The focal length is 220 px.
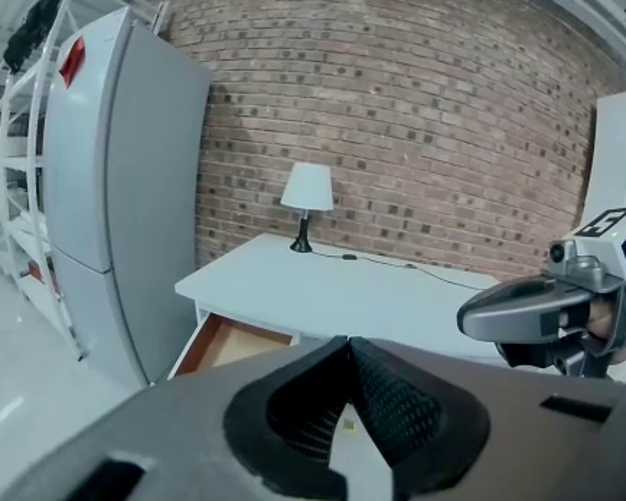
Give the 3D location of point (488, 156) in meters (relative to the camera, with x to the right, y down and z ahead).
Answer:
(0.821, -0.436, 0.777)

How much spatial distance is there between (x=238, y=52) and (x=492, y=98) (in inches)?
50.69

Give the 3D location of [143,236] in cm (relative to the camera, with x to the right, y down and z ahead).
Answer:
(-68.0, -4.4, 78.2)

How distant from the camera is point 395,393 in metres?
0.065

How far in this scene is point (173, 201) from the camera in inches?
35.82

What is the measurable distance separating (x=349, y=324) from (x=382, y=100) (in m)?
0.918

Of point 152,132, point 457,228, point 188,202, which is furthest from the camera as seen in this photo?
point 188,202

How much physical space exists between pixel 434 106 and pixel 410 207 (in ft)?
1.607

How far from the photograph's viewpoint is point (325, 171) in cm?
81.4

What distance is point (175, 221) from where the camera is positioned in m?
0.950

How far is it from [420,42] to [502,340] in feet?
3.966

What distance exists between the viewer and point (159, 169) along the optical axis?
0.773 metres

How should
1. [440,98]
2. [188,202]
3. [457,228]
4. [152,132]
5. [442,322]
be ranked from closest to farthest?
[442,322] < [152,132] < [440,98] < [457,228] < [188,202]

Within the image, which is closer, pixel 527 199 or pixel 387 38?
pixel 387 38

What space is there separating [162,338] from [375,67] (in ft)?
5.358

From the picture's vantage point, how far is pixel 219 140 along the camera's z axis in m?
1.008

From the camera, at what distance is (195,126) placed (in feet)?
2.918

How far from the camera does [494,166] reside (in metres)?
0.785

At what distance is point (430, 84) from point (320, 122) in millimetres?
541

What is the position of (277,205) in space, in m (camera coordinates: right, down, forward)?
(-0.175, -0.216, 1.057)

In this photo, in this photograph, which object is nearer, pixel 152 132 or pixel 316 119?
pixel 152 132

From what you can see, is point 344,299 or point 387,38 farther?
point 387,38

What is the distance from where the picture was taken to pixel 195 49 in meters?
0.869
